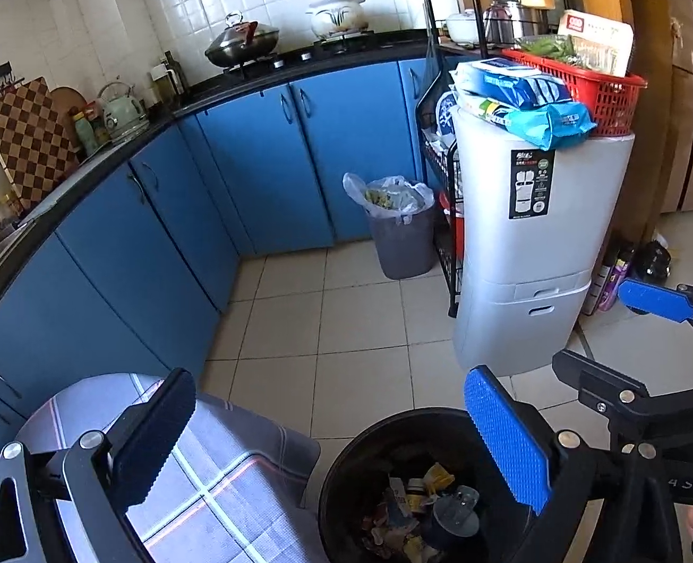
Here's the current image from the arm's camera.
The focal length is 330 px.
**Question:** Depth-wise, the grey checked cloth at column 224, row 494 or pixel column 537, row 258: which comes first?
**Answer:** grey checked cloth at column 224, row 494

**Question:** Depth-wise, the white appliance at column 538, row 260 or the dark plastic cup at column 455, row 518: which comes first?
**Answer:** dark plastic cup

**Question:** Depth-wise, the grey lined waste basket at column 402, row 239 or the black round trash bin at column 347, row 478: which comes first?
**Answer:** black round trash bin

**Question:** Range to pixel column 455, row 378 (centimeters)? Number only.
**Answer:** 90.8

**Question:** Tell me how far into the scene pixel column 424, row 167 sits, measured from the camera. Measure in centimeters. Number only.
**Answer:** 110.7

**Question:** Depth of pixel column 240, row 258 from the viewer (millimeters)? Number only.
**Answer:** 1526

